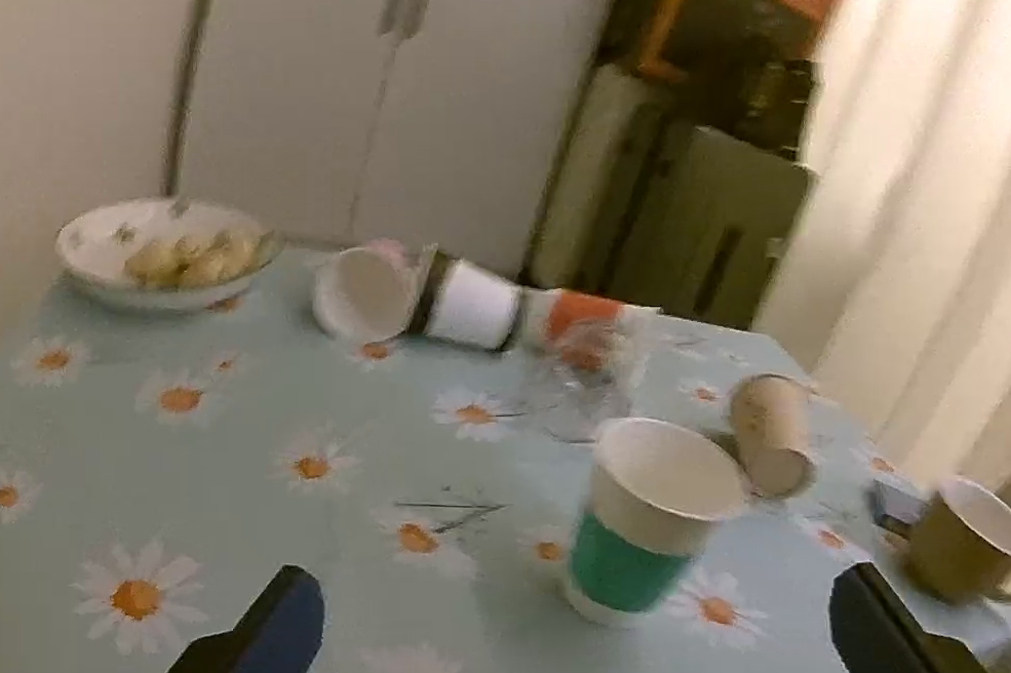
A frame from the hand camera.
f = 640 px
Based on this photo, what's the distance between the beige paper cup at <769, 416> and the tan mug at <968, 541>? -> 0.182m
Quick check: width of the beige paper cup at <769, 416>? -> 0.057m
What is the distance between the camera and the beige paper cup at <769, 416>? -> 0.470m
How far into the scene is the tan mug at <968, 541>, counting from the camera? -> 0.387m
